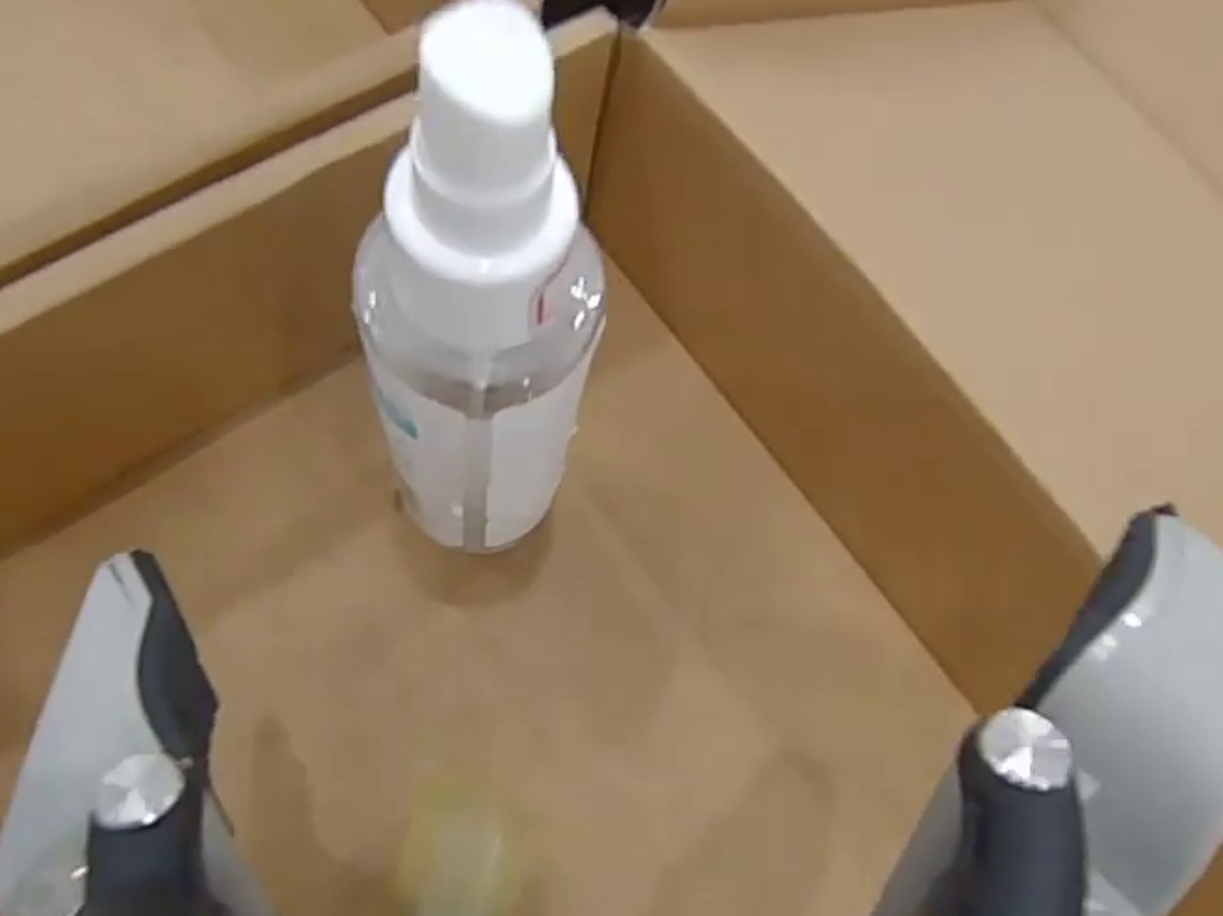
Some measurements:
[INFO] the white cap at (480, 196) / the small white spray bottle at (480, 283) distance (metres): 0.013
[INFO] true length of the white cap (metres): 0.046
